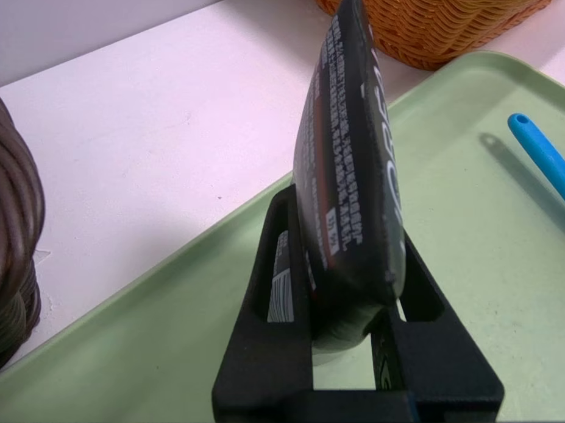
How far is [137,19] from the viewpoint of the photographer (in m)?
0.275

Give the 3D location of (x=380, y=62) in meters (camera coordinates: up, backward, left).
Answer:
(0.107, -0.279, -0.071)

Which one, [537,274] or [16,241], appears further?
[537,274]

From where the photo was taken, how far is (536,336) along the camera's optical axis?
17.4 centimetres

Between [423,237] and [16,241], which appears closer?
[16,241]

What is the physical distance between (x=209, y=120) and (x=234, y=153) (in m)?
0.031

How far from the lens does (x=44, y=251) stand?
7.38 inches

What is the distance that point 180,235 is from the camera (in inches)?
7.68

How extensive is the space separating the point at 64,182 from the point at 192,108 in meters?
0.084

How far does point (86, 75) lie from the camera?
25.6 centimetres

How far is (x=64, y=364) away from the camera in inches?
6.21

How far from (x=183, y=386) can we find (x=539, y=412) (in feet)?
0.480

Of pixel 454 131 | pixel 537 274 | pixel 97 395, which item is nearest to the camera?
pixel 97 395

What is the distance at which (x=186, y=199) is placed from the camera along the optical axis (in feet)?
0.680

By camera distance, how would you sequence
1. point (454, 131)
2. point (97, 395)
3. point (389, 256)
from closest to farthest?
point (389, 256)
point (97, 395)
point (454, 131)

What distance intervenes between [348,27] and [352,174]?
0.040 m

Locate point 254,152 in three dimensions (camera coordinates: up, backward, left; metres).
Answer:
(0.034, -0.227, 0.016)

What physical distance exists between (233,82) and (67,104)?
10.2cm

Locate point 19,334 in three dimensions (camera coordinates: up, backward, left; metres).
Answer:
(-0.045, -0.146, 0.096)

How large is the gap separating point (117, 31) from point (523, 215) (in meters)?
0.282

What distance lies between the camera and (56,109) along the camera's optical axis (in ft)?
0.782

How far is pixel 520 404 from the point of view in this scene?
15.8cm

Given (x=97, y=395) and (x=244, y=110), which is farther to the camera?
(x=244, y=110)
